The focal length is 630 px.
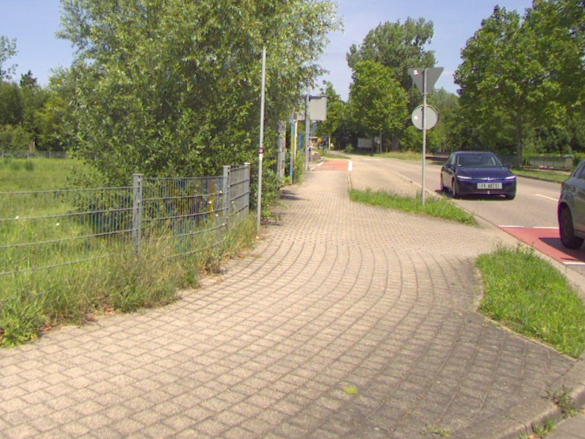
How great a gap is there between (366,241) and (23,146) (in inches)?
2387

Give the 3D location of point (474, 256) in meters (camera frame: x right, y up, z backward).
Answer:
(2.41, -0.45, -9.37)

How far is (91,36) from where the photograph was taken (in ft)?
42.9

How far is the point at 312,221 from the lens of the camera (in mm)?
12156

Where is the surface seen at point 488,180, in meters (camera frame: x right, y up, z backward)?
(5.77, 1.20, -20.70)

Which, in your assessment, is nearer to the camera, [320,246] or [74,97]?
[320,246]

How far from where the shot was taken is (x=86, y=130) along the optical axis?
1148cm

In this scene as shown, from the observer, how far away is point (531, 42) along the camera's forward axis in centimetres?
5045

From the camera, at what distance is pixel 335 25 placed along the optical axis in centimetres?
1435

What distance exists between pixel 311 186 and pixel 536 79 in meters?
37.2

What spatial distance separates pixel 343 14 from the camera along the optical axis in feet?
46.2

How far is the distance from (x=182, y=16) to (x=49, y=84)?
534cm

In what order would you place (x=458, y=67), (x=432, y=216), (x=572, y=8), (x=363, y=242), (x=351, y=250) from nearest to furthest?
(x=351, y=250) < (x=363, y=242) < (x=432, y=216) < (x=572, y=8) < (x=458, y=67)

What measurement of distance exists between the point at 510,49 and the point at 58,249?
4709 centimetres

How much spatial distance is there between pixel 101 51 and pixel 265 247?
6.30 m

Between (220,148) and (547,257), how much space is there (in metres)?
5.21

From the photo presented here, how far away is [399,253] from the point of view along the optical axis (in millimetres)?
9251

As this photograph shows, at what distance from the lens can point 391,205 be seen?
16.5m

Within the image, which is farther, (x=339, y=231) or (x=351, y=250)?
(x=339, y=231)

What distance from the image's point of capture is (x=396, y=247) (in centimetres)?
979

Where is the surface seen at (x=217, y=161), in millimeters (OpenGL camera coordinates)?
(-1324, 960, -11106)

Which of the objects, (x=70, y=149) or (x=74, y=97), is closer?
(x=70, y=149)

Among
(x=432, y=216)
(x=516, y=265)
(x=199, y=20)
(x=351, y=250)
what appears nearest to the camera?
(x=516, y=265)
